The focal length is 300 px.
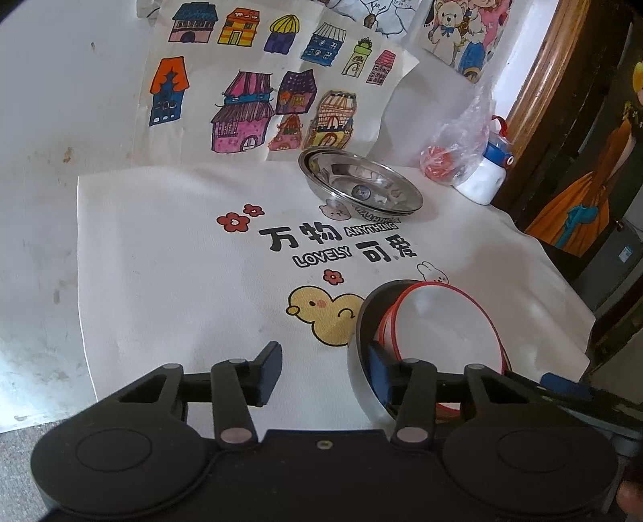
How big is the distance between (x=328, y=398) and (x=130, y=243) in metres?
0.196

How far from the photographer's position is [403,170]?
0.547m

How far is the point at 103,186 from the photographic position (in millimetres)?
242

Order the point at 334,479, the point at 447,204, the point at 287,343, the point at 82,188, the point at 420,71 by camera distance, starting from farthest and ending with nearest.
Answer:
the point at 447,204
the point at 420,71
the point at 82,188
the point at 287,343
the point at 334,479

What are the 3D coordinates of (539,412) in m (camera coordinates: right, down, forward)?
(0.056, 0.035, 0.057)

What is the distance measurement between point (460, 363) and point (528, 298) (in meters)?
0.292

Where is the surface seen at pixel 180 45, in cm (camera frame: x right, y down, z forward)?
(-14.6, -23.5, 21.1)

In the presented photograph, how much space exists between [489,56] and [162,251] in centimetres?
70.9

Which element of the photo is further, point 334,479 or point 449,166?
point 449,166

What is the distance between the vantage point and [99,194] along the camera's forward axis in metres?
0.233

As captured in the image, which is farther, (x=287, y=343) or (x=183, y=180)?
(x=183, y=180)

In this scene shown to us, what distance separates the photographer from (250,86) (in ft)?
0.967

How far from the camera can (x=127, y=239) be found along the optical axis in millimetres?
212

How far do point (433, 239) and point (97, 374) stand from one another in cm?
39.2

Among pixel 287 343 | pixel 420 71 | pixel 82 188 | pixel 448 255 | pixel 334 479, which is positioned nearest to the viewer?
pixel 334 479

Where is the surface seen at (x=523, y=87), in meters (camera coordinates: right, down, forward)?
(0.465, -0.439, 0.476)

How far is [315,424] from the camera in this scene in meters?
0.166

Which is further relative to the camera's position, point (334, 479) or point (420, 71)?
point (420, 71)

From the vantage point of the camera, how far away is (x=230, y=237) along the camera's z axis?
25.6cm

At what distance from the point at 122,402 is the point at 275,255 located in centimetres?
20.0

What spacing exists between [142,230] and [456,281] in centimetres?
33.3

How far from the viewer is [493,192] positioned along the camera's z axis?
1.818 ft

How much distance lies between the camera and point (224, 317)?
7.82 inches
